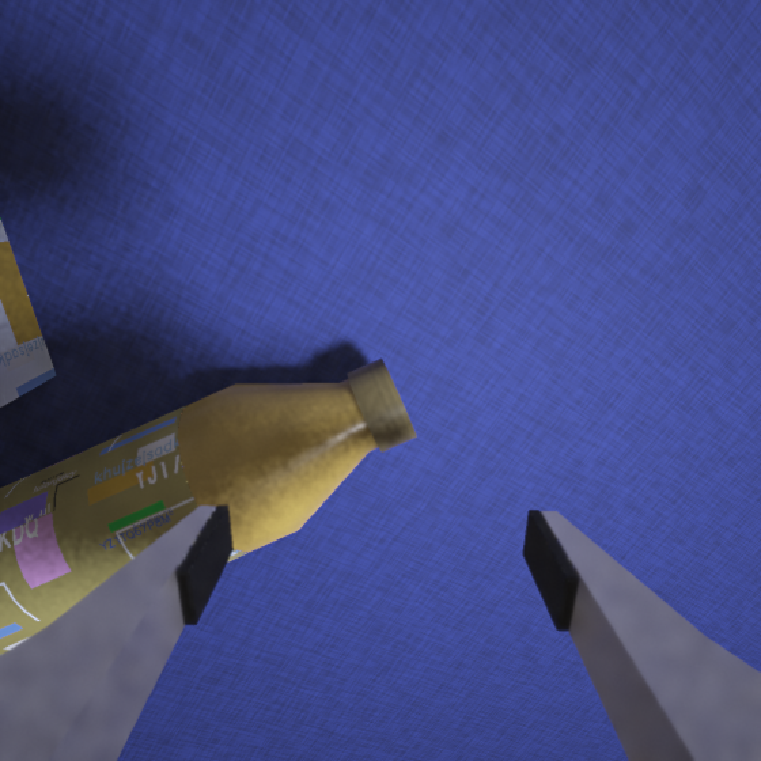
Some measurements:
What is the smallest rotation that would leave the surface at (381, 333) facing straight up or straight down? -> ~0 degrees
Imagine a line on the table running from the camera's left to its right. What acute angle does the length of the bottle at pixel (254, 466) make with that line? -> ~22 degrees
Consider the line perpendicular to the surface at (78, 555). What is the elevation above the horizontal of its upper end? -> ~74 degrees
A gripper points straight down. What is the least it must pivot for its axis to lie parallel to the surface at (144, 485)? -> ~51 degrees
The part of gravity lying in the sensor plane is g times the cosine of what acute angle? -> ~69 degrees
